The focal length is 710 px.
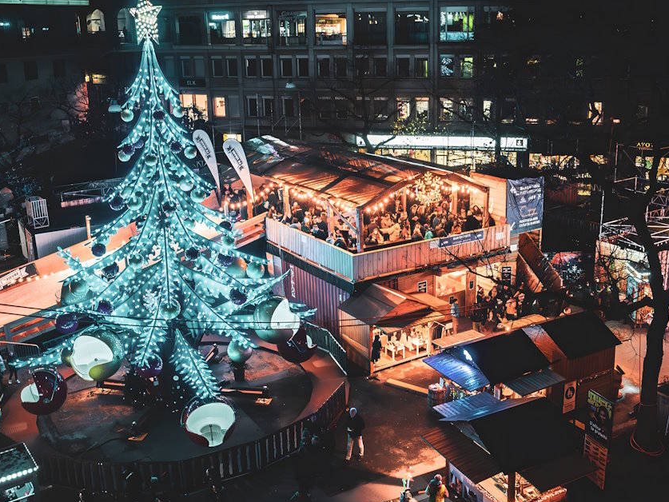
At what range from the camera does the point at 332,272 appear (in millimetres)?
24244

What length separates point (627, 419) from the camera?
18.9 meters

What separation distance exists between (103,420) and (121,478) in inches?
105

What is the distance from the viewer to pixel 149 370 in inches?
713

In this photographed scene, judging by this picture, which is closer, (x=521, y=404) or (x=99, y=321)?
(x=521, y=404)

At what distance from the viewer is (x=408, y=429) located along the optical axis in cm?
1924

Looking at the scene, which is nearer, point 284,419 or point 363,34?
point 284,419

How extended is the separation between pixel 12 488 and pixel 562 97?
35053mm

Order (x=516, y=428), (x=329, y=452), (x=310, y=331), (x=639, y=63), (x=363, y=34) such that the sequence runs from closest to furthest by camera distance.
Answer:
(x=516, y=428), (x=329, y=452), (x=310, y=331), (x=639, y=63), (x=363, y=34)

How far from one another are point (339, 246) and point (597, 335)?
361 inches

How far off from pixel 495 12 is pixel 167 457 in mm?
36227

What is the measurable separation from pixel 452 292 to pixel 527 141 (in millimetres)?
19839

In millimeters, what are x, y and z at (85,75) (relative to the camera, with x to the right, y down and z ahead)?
(-18098, -12806, 52906)

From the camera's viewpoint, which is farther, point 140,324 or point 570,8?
point 570,8

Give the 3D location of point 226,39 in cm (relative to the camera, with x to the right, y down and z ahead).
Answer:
(-766, -1510, 5099)

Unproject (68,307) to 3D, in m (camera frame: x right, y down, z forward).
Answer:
(-6.71, 1.42, 18.61)

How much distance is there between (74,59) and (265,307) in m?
39.4

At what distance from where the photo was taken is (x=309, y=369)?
69.9 feet

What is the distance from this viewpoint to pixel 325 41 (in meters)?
48.0

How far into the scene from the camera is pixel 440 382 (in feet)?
69.6

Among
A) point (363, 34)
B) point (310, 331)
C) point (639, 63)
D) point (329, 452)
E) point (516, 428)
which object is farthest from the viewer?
point (363, 34)

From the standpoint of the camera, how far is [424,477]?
17114 mm

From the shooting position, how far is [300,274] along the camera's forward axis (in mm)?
26280
